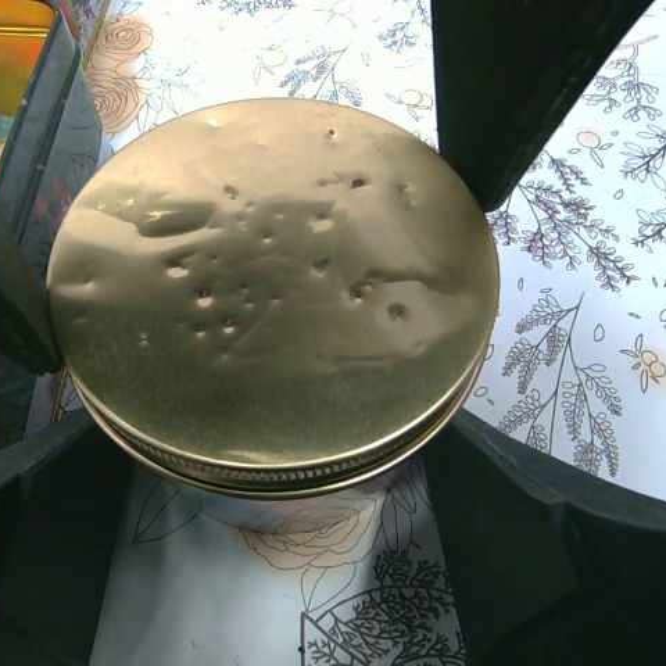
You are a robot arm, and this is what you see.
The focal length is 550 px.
Input: Work out how far the gold lid at x=274, y=271 is from the camera's viewpoint. Reply in plain English.
Output: Around 9.5 centimetres.
Input: Planning a pinch grasp on the gold lid at x=274, y=271: how wide is it? Reply in plain English.
Output: Best guess: 7.8 centimetres.
